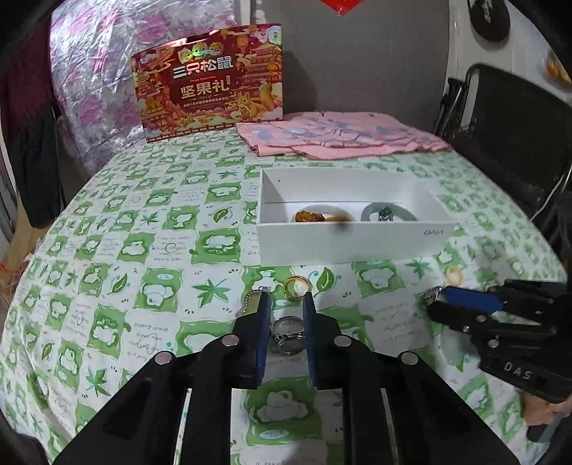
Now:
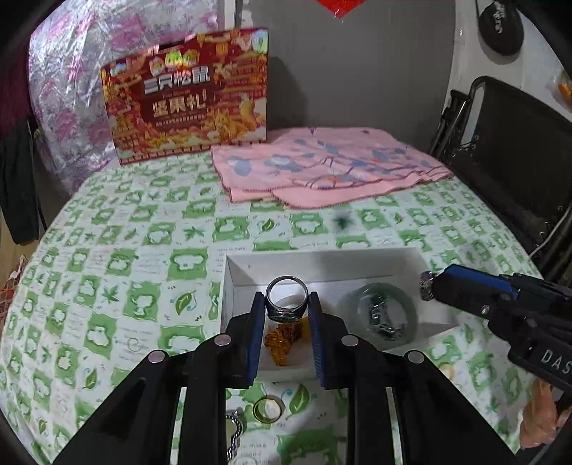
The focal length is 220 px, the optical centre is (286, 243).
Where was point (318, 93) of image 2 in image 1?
[326, 81]
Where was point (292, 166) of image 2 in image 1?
[307, 134]
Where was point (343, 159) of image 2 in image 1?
[351, 131]
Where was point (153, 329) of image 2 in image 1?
[192, 235]
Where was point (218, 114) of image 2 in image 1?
[240, 96]
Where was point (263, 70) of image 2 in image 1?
[278, 59]
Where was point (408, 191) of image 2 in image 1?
[409, 155]
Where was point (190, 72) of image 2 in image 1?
[215, 61]
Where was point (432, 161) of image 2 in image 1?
[432, 137]
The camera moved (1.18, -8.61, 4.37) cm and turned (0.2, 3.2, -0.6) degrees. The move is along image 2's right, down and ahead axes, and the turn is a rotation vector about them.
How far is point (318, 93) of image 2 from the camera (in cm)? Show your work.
Same point in image 1: (326, 81)
Lens distortion: too large to triangulate
Depth ≈ 56.4 cm
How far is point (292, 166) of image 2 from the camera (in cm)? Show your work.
Same point in image 1: (307, 134)
Lens distortion: too large to triangulate
Depth ≈ 36.1 cm
